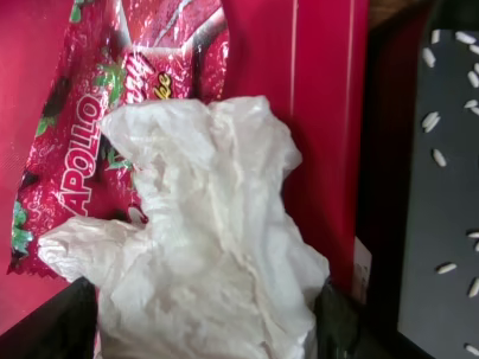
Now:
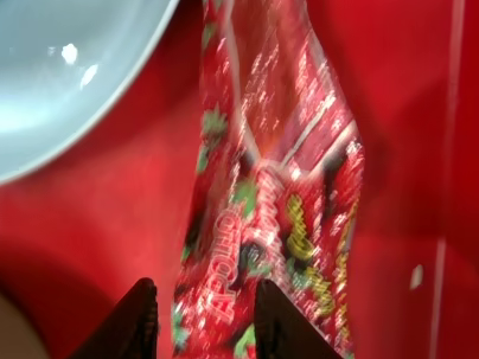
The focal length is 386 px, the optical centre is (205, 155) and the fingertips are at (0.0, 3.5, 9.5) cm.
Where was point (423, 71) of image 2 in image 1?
out of view
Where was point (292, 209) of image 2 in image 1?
[159, 90]
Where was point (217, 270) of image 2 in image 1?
[72, 165]
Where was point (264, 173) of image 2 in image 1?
[133, 60]
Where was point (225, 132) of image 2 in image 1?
[102, 0]
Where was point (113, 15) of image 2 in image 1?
out of view
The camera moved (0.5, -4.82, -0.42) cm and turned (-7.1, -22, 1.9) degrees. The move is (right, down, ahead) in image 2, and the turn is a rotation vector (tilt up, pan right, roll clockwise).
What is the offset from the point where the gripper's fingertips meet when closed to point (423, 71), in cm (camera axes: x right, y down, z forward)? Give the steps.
Same point in image 1: out of view, so can't triangulate
Depth ≈ 9.8 cm
Right of the camera = (x − centre x) × depth ÷ focal length = (423 − 205) × 9.8 ÷ 386 = 5.5 cm
Down from the camera = (y − centre y) × depth ÷ focal length = (71 − 155) × 9.8 ÷ 386 = -2.1 cm
From the fingertips = (right, down, depth) − fingertips = (5.5, -2.1, 9.8) − (0.0, 3.5, 9.5) = (5.5, -5.6, 0.3) cm
Is that point where the fingertips would close? no
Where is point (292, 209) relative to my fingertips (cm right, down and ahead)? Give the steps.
Same point in image 1: (159, 90)
Lens distortion: small
Corrected for the turn = (159, 90) rotated by (7.1, 22, -1.9) degrees = (308, 35)
Disparity in y = 35 − 209 = -174 px
Pixels from centre = 35 − 155 = -120 px
Depth = (focal length × move down − pixels from centre × move ahead) ÷ disparity = (386 × (-4.82) − (-120) × (-0.42)) ÷ (-174) = (-1860.52 − 50.4) ÷ (-174) = -1910.92 ÷ (-174) = 11.0 cm
Right of the camera = (x − centre x) × depth ÷ focal length = (292 − 205) × 11.0 ÷ 386 = 2.5 cm
Down from the camera = (y − centre y) × depth ÷ focal length = (209 − 155) × 11.0 ÷ 386 = 1.5 cm
From the fingertips = (right, down, depth) − fingertips = (2.5, 1.5, 11.0) − (0.0, 3.5, 9.5) = (2.5, -2.0, 1.5) cm
Is that point where the fingertips would close? no
